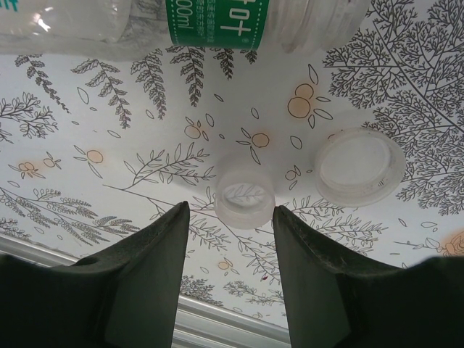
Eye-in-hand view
Moving the wider white cap at (360,165) only sideways to close the gap with the small translucent white cap at (245,196), does it go right or left?
A: left
B: right
Answer: A: left
Does a tool sliding straight from the small translucent white cap at (245,196) to the wider white cap at (360,165) move toward the image's right edge?
A: no
B: yes
Answer: B: yes
